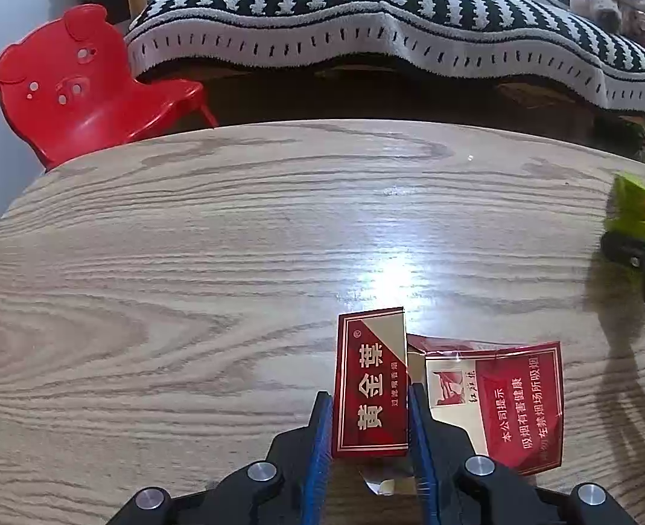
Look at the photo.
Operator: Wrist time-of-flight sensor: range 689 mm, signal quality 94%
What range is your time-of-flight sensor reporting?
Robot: 689 mm
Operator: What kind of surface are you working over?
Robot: A wood-grain tabletop
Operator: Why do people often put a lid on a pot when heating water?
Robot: A lid traps heat and steam, so the water boils faster.
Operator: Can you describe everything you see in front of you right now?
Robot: My gripper's jaws are around a red and gold box with Chinese writing, and another red box, which looks opened, lies beside it on a round-edged table. A bright green and black object is at the right edge. Behind the table are a small red chair and a black-and-white patterned cover.
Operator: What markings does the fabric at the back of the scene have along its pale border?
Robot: The pale border has a row of short black dashes.
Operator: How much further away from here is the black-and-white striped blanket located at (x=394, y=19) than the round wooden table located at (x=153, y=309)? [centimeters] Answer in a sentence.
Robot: The range offset of the black-and-white striped blanket located at (x=394, y=19) beyond the round wooden table located at (x=153, y=309) is 46.8 cm.
